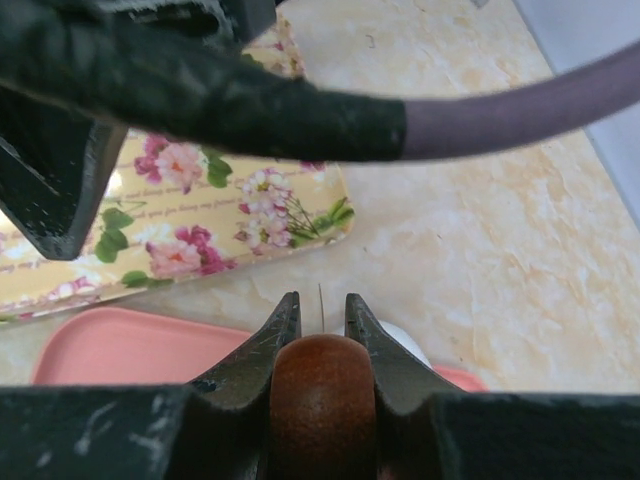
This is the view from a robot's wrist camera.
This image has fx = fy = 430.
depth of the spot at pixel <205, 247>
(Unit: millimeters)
305 mm

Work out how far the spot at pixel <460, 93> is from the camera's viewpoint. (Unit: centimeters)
42.3 cm

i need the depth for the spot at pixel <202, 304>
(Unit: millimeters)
296 mm

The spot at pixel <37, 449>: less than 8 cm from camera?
Yes

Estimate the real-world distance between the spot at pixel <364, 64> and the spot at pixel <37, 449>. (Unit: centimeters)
41.0 cm

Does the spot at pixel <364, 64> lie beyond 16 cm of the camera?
Yes

